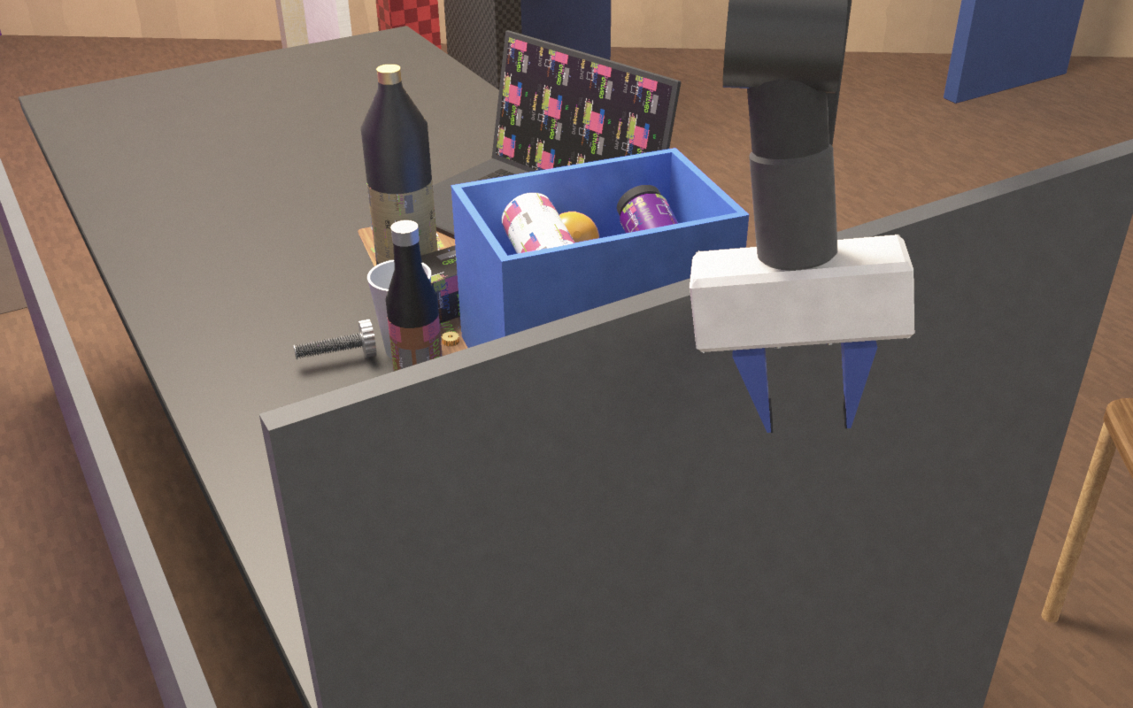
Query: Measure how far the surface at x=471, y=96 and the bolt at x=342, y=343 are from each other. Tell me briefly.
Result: 0.91 m or so.
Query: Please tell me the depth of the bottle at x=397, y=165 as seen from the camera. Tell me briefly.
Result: Roughly 1.49 m from the viewpoint.
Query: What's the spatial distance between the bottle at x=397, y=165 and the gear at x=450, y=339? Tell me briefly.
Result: ~0.24 m
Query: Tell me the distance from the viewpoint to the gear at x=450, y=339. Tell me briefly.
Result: Its depth is about 1.49 m.
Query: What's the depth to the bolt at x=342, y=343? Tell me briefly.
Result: About 1.45 m.
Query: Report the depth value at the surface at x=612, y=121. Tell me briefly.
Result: Close to 1.76 m.
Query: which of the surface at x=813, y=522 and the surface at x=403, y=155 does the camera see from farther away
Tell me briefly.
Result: The surface at x=403, y=155 lies farther out.
